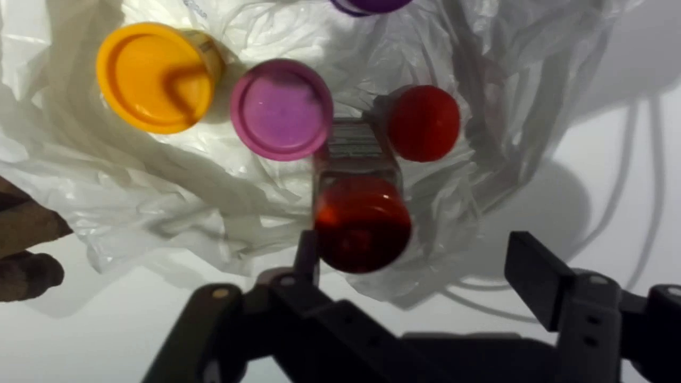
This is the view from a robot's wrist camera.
Using depth, how far is the pink-lidded tub near x=282, y=108 from the squarish red-capped jar near x=362, y=209? Answer: 70 mm.
What's the minimum gripper opening that fits around the pink-lidded tub near x=282, y=108? Answer: 50 mm.
Tell me how far into the scene the orange tub near x=157, y=75 sits, measured from the camera. Answer: 183 mm.
Which of these is closer to the viewer: the squarish red-capped jar near x=362, y=209 or the pink-lidded tub near x=282, y=108? Answer: The squarish red-capped jar.
